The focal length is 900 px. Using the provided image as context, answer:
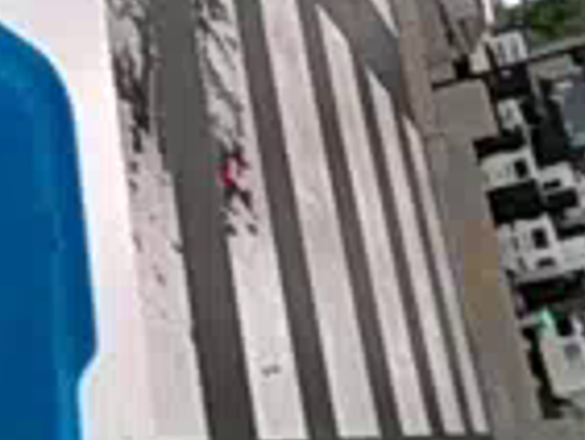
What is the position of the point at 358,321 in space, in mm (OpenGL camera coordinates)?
(279, -430, -3878)

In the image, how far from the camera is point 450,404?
5.276 meters

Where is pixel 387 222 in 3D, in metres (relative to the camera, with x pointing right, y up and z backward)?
(0.514, -0.007, -4.937)

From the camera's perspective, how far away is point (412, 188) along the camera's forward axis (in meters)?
5.962

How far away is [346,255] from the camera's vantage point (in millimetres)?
3962

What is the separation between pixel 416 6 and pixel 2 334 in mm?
7668

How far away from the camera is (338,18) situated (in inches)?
202.96

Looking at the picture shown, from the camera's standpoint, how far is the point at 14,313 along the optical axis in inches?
13.09

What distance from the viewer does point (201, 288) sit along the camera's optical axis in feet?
8.089

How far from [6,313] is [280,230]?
9.515 feet

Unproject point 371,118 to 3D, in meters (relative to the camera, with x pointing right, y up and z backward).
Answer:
(0.456, 0.598, -5.276)

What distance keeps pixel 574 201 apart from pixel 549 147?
0.663 m

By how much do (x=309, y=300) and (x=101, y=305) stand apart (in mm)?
2863

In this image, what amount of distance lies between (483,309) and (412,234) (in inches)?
81.05

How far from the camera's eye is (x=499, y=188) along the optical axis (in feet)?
30.995

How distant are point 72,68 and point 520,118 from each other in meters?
9.477

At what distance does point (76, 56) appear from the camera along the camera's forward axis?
21.18 inches

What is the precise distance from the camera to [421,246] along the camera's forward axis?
571.6cm
